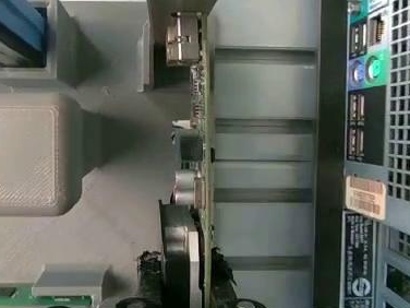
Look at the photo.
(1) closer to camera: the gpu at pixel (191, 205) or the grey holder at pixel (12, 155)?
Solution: The grey holder.
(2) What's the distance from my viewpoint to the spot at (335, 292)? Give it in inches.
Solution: ~9.7 in.
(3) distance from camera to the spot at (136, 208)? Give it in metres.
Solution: ~0.240 m.
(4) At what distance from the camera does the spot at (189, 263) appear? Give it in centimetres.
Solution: ~13.1 cm.
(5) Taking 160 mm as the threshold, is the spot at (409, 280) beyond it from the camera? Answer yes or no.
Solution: Yes.
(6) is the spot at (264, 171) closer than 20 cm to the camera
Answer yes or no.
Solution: No.
